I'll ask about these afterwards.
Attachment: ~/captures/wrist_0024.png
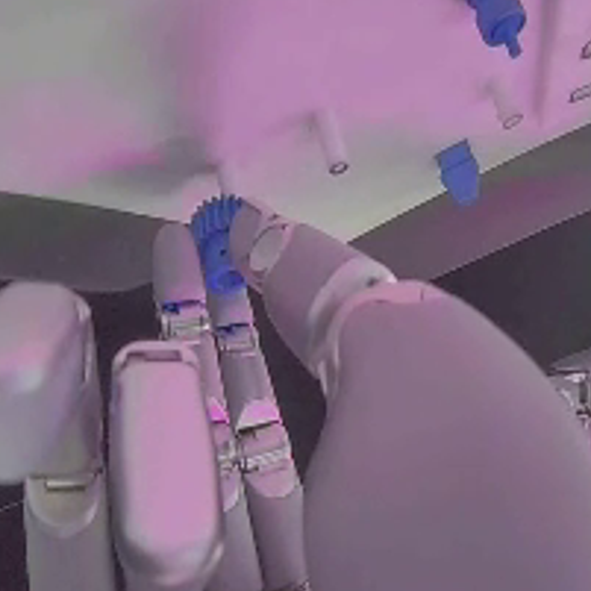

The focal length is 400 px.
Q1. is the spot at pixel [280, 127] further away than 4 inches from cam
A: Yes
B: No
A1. A

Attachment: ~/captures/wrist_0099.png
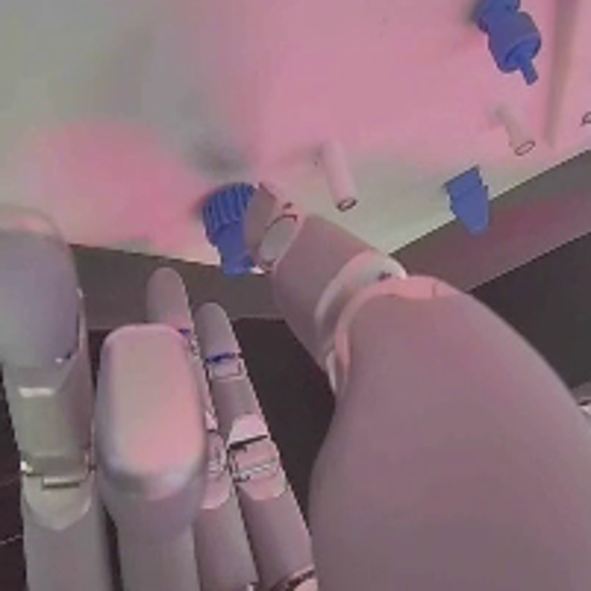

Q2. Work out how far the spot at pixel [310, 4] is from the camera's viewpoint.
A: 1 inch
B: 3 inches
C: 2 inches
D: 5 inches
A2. B

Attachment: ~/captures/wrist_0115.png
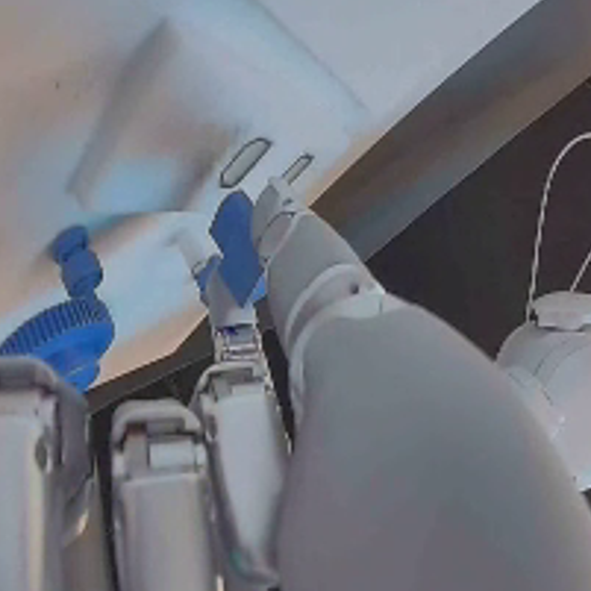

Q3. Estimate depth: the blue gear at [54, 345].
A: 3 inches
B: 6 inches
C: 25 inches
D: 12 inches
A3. B

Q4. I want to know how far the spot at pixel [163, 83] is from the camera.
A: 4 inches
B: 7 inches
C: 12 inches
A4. A

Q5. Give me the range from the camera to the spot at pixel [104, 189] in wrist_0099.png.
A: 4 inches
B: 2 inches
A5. A

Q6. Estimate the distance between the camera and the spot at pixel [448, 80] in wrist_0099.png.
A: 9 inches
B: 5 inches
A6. B

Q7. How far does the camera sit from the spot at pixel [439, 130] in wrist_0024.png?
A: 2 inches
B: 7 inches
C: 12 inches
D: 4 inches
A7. B

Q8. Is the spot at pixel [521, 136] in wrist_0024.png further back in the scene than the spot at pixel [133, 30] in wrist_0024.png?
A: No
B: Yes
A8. B

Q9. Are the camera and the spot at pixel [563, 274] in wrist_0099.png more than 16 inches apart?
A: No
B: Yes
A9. B

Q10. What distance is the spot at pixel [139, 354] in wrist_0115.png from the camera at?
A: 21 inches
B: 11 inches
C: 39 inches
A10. B

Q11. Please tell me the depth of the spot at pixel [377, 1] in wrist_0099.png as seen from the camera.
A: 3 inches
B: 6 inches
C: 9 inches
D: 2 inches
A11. A

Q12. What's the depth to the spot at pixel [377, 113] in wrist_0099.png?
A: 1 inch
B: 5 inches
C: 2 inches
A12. B

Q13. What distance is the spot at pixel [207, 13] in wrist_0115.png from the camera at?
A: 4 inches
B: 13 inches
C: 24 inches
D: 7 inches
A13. A

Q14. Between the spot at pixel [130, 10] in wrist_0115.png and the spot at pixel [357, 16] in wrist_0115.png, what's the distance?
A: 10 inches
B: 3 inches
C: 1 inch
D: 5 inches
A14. B

